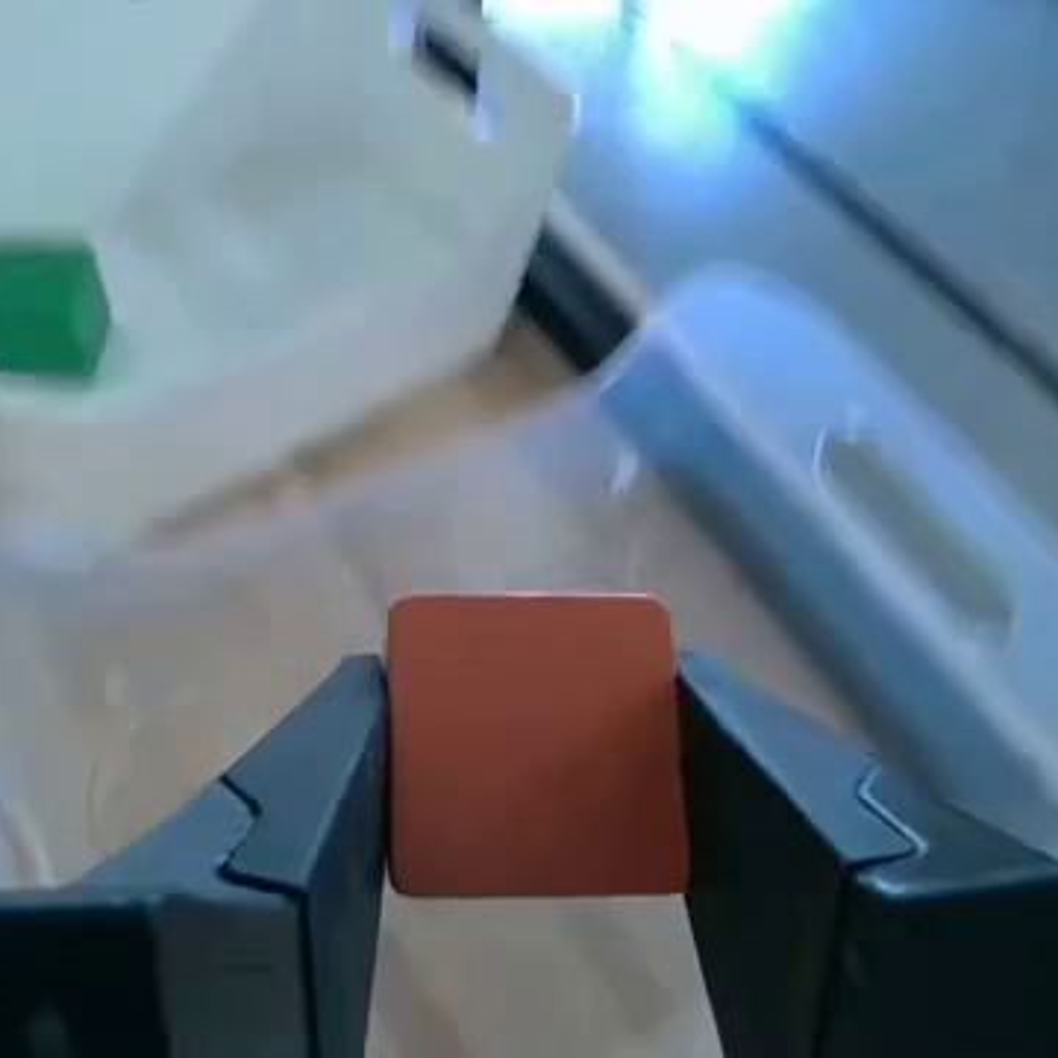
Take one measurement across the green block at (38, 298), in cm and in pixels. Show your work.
Physical size ≈ 4.0 cm
Opposite edges: (38, 239), (38, 374)
Size in pixels = 374 - 239 = 135 px
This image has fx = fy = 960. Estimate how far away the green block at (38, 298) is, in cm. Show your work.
Depth = focal length * physical size / size in pixels = 960 * 4.0 / 135 = 28.4 cm
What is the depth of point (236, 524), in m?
0.274
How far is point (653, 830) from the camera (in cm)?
9.2
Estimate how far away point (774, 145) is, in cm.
197.5
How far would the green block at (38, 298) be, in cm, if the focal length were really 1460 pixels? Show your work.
Depth = focal length * physical size / size in pixels = 1460 * 4.0 / 135 = 43.3 cm
